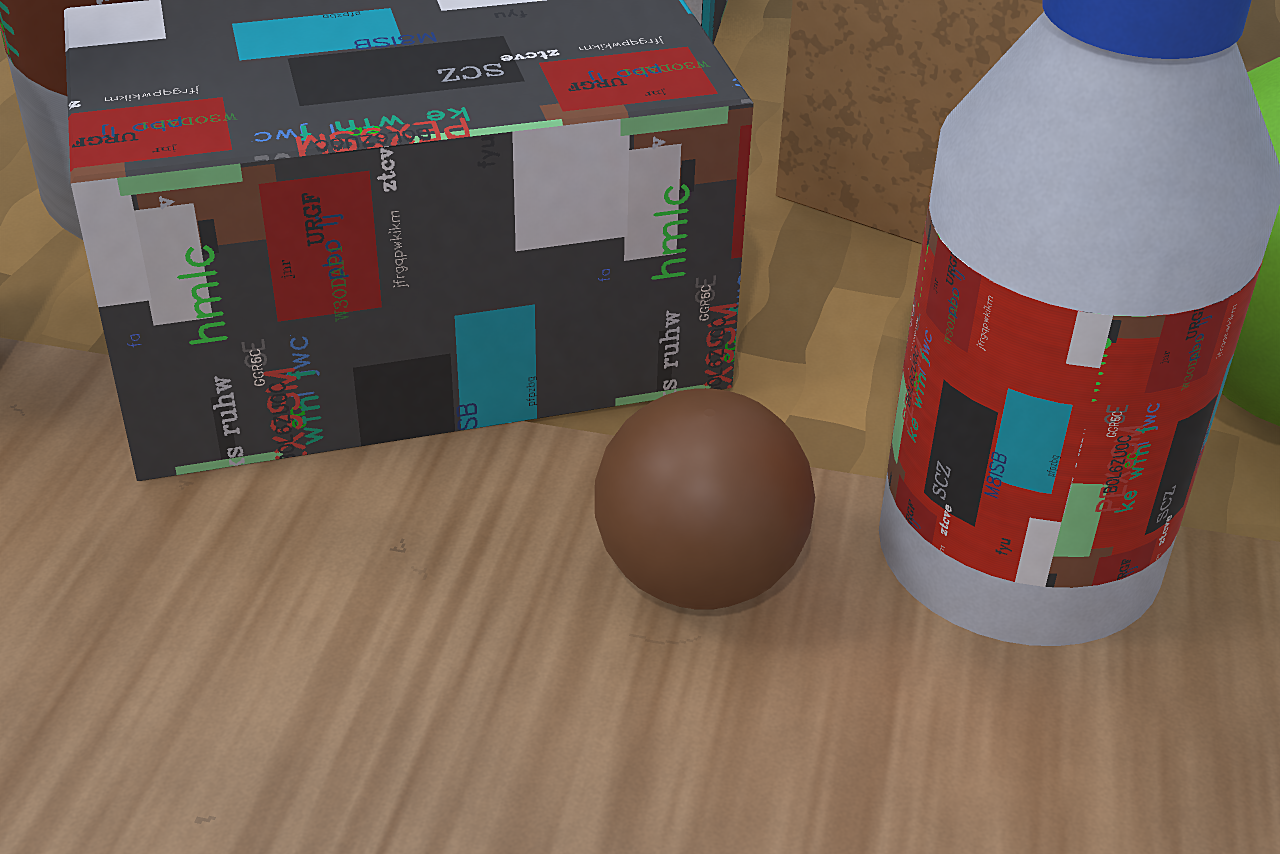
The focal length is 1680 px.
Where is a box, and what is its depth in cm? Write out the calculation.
Location: (400, 215)
Edges: (85, 246), (747, 183)
Apparent size = sqrt((747 - 85)^2 + (246 - 183)^2) = 665 px
Physical size: about 12.4 cm
Distance = focal length * physical size / apparent size = 1680 * 12.4 / 665 = 31.3 cm
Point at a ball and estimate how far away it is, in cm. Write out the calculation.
Location: (704, 498)
Edges: (705, 389), (705, 609)
Apparent size = 609 - 389 = 220 px
Physical size: about 3.9 cm
Distance = focal length * physical size / apparent size = 1680 * 3.9 / 220 = 29.8 cm
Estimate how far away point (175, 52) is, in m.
0.32
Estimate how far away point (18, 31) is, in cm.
37.1
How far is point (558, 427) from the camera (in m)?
0.35
